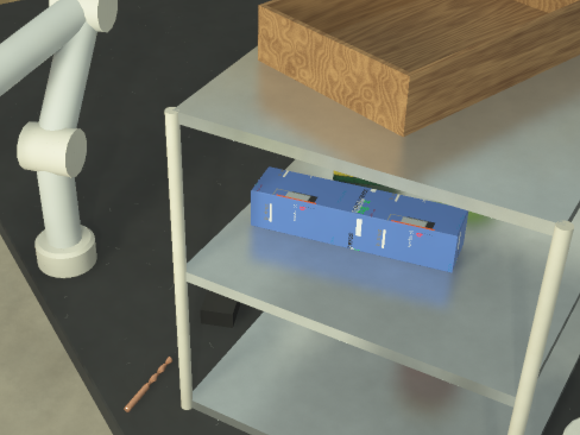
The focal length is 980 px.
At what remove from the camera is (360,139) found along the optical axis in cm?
73.0

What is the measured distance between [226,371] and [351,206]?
0.740ft

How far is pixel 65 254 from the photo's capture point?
3.551 ft

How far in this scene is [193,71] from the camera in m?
1.527

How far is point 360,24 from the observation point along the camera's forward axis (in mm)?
888

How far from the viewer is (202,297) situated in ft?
3.549

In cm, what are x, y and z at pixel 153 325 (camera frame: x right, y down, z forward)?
(-14.5, 11.5, 104.2)

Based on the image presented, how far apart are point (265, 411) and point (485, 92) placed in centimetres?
36.2

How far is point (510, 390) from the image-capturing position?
0.745m

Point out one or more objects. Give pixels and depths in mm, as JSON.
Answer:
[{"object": "tray", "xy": [436, 24], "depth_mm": 889}, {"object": "box", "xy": [359, 218], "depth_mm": 860}]

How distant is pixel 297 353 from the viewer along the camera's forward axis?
99.8 centimetres

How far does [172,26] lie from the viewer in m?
1.663

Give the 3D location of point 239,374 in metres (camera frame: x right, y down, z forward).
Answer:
(-0.050, 0.156, 0.970)
